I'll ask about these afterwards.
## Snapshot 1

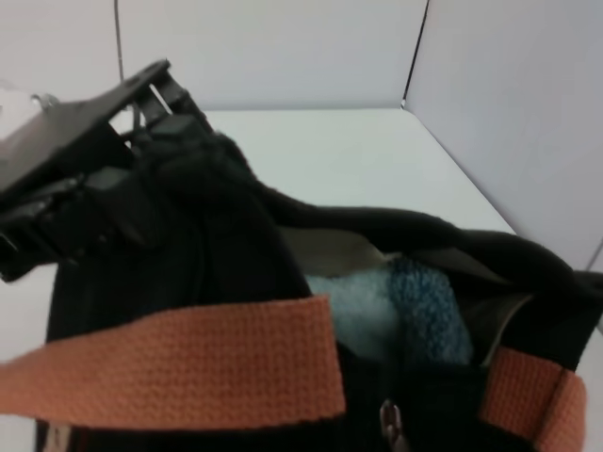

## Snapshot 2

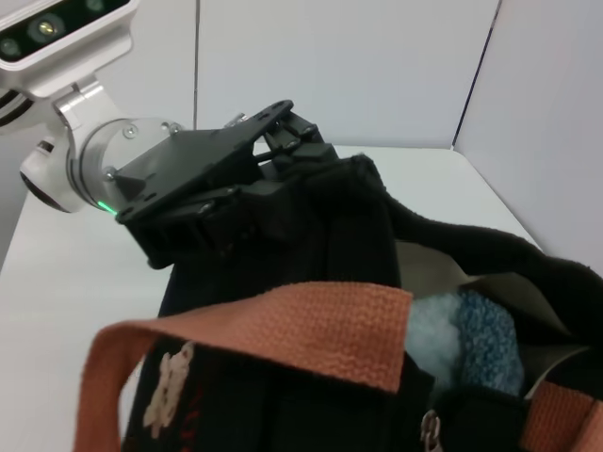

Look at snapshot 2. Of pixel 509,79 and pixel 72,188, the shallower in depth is pixel 72,188.
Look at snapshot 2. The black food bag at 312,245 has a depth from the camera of 17 cm.
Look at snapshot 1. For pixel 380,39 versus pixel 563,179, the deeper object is pixel 380,39.
